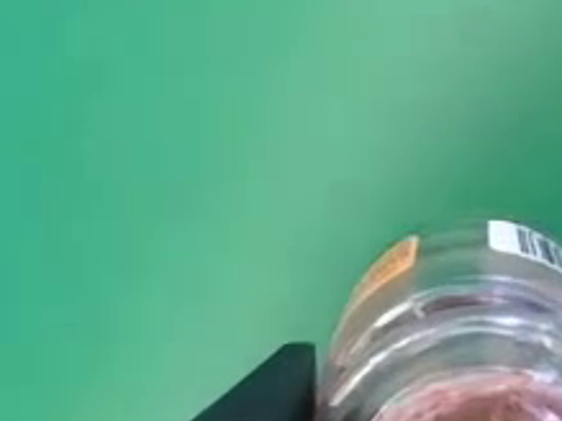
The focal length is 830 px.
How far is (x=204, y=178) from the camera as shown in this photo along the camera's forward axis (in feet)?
0.68

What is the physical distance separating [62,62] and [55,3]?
1.4 cm

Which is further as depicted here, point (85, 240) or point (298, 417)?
point (85, 240)

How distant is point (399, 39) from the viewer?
0.20 m

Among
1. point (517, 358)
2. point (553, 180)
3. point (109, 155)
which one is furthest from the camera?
point (109, 155)

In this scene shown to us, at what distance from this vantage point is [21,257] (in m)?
0.22

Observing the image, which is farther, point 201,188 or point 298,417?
point 201,188

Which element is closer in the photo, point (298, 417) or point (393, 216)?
point (298, 417)

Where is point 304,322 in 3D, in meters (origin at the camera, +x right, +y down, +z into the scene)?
(0.006, 0.028, 0.206)

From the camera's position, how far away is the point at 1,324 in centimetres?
22.4

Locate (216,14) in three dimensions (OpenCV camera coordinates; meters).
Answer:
(-0.015, -0.047, 0.204)

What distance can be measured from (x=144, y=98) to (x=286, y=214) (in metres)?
0.04

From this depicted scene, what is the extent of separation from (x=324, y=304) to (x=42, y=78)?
90 mm

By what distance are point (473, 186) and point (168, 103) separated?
0.252 feet

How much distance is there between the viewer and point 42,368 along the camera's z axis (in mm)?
223

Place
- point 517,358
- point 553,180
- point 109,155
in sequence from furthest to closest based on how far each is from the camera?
point 109,155 → point 553,180 → point 517,358

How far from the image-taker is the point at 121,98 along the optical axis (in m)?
0.21

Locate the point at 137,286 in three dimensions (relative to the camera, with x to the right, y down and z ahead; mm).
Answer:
(-36, 19, 214)

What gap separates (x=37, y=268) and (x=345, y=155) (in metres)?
0.09

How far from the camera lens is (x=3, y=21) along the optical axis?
0.708 feet

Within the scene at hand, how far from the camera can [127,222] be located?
213mm

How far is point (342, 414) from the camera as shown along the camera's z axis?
3.41 inches
